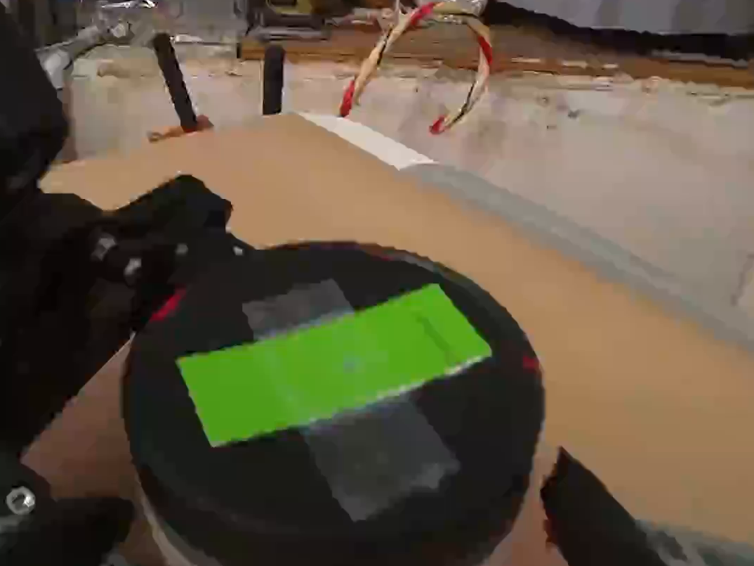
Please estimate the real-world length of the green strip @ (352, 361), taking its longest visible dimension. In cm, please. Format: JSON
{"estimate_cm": 5.1}
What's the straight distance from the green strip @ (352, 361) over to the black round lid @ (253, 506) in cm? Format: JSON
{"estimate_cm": 3.2}
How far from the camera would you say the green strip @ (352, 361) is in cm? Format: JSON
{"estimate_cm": 11.8}
